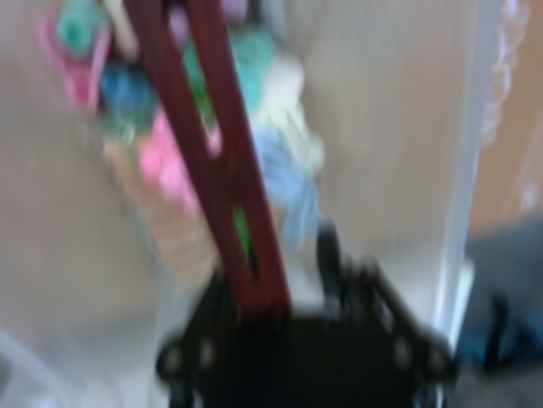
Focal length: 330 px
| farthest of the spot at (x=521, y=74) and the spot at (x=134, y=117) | spot at (x=521, y=74) |
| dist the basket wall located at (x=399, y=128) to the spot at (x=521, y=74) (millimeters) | 126 |
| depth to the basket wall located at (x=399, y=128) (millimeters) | 296 |
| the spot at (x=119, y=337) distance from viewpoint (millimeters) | 329 |
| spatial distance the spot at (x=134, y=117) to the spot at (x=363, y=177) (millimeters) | 203 |
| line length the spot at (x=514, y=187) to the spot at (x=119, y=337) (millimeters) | 459 |
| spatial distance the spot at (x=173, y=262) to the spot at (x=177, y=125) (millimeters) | 183 |
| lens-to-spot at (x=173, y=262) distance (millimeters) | 254 |
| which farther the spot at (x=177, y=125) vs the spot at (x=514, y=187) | spot at (x=514, y=187) |
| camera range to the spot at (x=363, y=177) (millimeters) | 311 |
